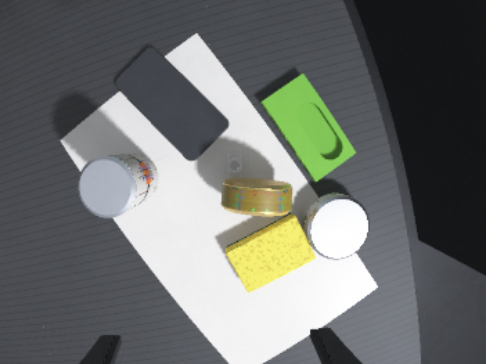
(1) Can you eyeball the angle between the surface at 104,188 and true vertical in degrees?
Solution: 90
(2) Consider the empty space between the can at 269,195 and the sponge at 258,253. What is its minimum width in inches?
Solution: 0.6
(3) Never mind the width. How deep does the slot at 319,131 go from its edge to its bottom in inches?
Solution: 0.4
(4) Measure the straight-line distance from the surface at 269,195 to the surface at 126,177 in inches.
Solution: 6.0
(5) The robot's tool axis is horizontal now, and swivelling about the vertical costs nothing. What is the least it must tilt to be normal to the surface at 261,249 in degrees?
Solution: 90
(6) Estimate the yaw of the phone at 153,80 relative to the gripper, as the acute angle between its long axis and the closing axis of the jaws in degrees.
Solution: 47
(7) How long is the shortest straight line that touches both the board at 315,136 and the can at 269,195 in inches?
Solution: 1.4
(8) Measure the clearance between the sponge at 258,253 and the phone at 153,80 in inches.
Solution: 4.8
